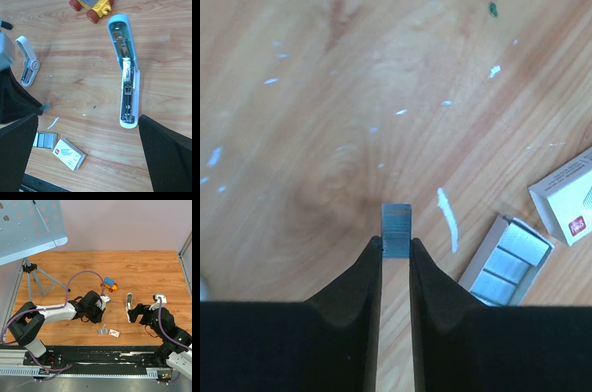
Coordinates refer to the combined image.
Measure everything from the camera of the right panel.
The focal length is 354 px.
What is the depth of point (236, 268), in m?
0.155
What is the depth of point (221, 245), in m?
0.151
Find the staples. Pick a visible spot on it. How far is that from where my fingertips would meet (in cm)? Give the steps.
Where the fingertips would meet: pixel (395, 243), depth ≈ 14.9 cm
Staples: pixel (397, 228), depth ≈ 14.5 cm
Ahead = object depth - fingertip depth = 14.5 - 14.9 = -0.4 cm
Right of the fingertips ≈ 0.1 cm
Down from the fingertips ≈ -0.6 cm
Straight-line distance = √(ahead² + right² + down²) = √((-0.4)² + 0.1² + (-0.6)²) = 0.7 cm
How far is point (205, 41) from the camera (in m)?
0.131
